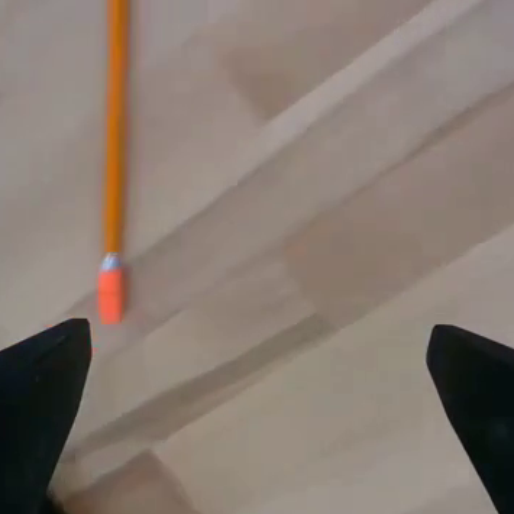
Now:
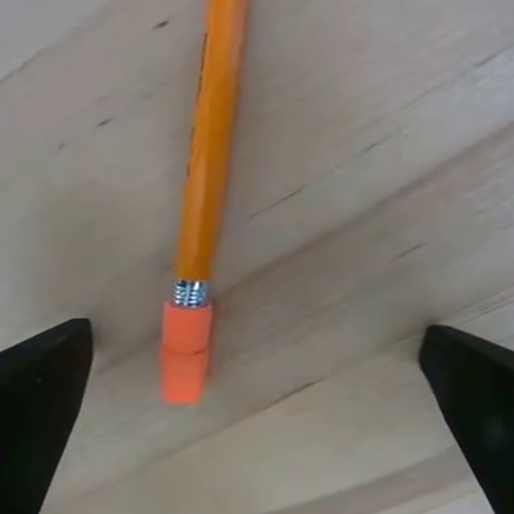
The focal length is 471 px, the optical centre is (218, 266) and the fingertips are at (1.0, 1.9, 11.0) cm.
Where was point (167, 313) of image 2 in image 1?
[100, 272]
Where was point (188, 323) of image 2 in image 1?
[110, 276]
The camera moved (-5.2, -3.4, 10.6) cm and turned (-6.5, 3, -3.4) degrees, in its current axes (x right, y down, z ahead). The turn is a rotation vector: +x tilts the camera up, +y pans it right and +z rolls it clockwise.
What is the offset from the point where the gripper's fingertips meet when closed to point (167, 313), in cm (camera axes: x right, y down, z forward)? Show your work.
In image 1: (100, 272)
Lens distortion: small
With the camera's turn undone = (100, 272) rotated by (6.5, -3, 3.4) degrees = (74, 210)
Shift in y = 210 − 313 = -103 px
Pixels from centre = 210 − 266 = -56 px
Depth = (focal length × move down − pixels from centre × move ahead) / shift = (471 × (-3.4) − (-56) × 10.6) / (-103) = (-1601.4 − (-593.6)) / (-103) = -1007.8 / (-103) = 9.8 cm
Right of the camera = (x − centre x) × depth / focal length = (167 − 218) × 9.8 / 471 = -1.1 cm
Down from the camera = (y − centre y) × depth / focal length = (313 − 266) × 9.8 / 471 = 1.0 cm
From the fingertips = (right, down, depth) − fingertips = (-1.1, 1.0, 9.8) − (1.0, 1.9, 11.0) = (-2.1, -0.9, -1.2) cm
Between the fingers? maybe
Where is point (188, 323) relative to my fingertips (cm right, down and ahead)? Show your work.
In image 1: (110, 276)
Lens distortion: small
With the camera's turn undone = (110, 276) rotated by (6.5, -3, 3.4) degrees = (84, 215)
Shift in y = 215 − 323 = -108 px
Pixels from centre = 215 − 266 = -51 px
Depth = (focal length × move down − pixels from centre × move ahead) / shift = (471 × (-3.4) − (-51) × 10.6) / (-108) = (-1601.4 − (-540.6)) / (-108) = -1060.8 / (-108) = 9.8 cm
Right of the camera = (x − centre x) × depth / focal length = (188 − 218) × 9.8 / 471 = -0.6 cm
Down from the camera = (y − centre y) × depth / focal length = (323 − 266) × 9.8 / 471 = 1.2 cm
From the fingertips = (right, down, depth) − fingertips = (-0.6, 1.2, 9.8) − (1.0, 1.9, 11.0) = (-1.6, -0.7, -1.2) cm
Between the fingers? maybe
